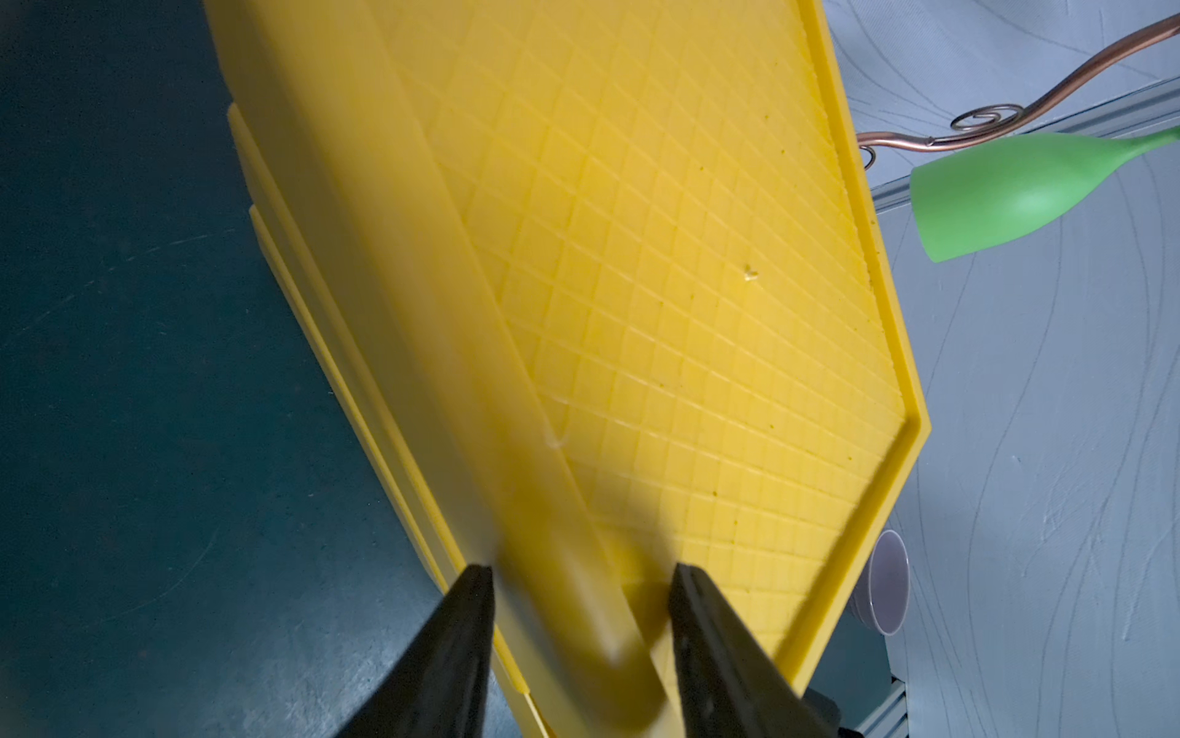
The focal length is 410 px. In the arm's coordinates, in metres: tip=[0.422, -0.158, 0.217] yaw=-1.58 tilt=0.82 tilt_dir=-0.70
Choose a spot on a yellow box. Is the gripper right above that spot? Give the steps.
Yellow box: at (670, 288)
Going straight down, the gripper lands at: (587, 591)
Gap right in the image ≈ 0.015 m
Gap up in the image ≈ 0.066 m
Image right, in the arm's axes = (cos(yaw), sin(yaw)) = (cos(-1.58), sin(-1.58)) = (-0.009, -1.000)
Image up, in the arm's axes = (-sin(yaw), cos(yaw)) = (1.000, -0.009)
Move = gap right × image right + gap up × image up = 0.015 × (-0.009, -1.000) + 0.066 × (1.000, -0.009) = (0.066, -0.016) m
New position = tip + move = (0.422, -0.158) + (0.066, -0.016) = (0.488, -0.174) m
Distance to move = √(0.066² + (-0.016)²) = 0.068 m
Lined up (within 0.02 m)? 0.068 ≥ 0.02, so no
